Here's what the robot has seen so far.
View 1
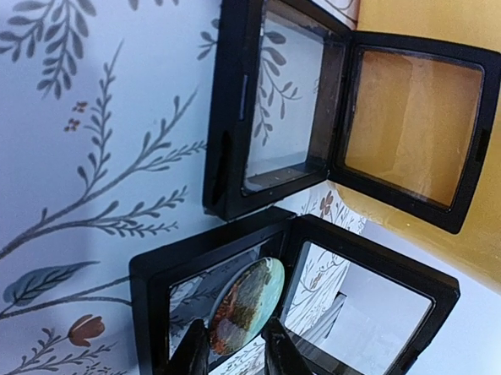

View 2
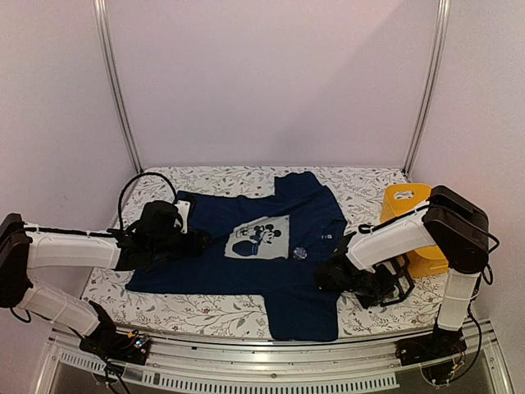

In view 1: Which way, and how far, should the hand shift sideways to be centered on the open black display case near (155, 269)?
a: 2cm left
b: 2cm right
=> a
